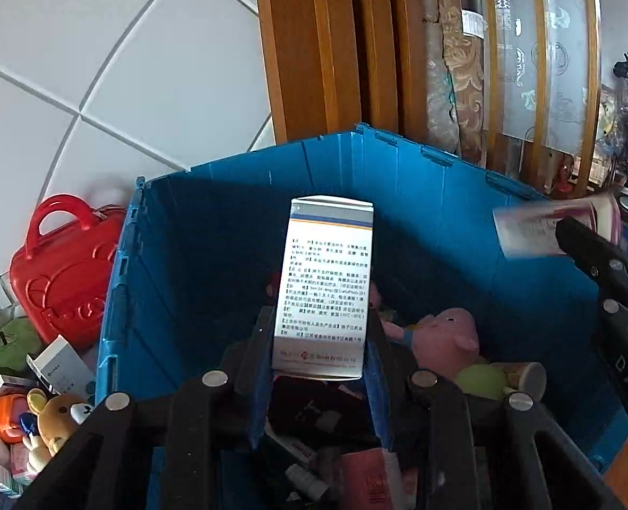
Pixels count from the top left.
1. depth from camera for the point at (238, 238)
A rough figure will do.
approximately 550 mm
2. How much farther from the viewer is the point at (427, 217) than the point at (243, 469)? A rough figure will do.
approximately 153 mm
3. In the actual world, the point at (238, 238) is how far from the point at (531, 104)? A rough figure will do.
approximately 1189 mm
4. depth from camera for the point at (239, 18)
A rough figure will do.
approximately 597 mm
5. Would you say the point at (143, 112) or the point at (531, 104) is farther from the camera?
the point at (531, 104)
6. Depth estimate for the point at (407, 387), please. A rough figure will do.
approximately 80 mm
